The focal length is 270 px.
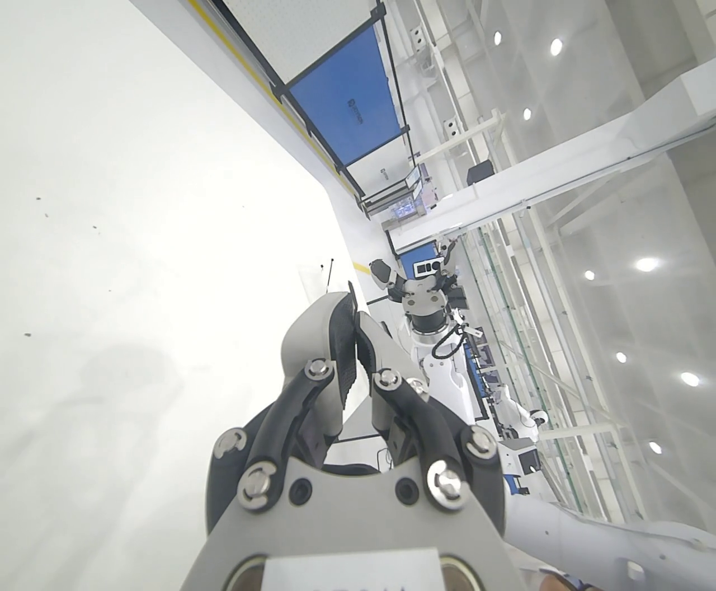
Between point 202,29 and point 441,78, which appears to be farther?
point 441,78

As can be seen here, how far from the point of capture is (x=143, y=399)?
181 mm

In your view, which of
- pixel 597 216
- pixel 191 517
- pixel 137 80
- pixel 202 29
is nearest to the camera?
pixel 191 517

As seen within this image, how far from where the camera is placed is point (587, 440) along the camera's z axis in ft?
14.71

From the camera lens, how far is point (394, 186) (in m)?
3.64

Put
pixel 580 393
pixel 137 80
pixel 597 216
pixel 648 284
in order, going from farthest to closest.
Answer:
pixel 580 393
pixel 597 216
pixel 648 284
pixel 137 80

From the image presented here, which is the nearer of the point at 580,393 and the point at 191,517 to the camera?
the point at 191,517

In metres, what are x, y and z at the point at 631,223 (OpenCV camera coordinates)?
(3.659, -1.192, 3.266)

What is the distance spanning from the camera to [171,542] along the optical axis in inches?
6.53

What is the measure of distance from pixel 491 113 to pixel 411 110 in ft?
4.83

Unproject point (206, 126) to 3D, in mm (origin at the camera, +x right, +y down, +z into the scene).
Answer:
(-205, -255, 343)

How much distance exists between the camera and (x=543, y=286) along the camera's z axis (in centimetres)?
465.2

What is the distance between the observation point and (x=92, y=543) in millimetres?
133

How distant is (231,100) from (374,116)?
2708 millimetres

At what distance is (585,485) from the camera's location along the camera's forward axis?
446.5cm

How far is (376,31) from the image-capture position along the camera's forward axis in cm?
184.6

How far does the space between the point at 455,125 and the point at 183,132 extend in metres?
5.87

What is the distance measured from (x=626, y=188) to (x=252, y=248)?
4.95m

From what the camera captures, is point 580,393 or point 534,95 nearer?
point 534,95

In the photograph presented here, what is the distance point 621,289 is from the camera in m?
3.65

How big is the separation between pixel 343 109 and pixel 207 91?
8.530ft

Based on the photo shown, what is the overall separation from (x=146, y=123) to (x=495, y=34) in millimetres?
6447

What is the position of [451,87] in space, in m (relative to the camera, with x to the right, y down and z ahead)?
(1.826, -4.287, 4.762)
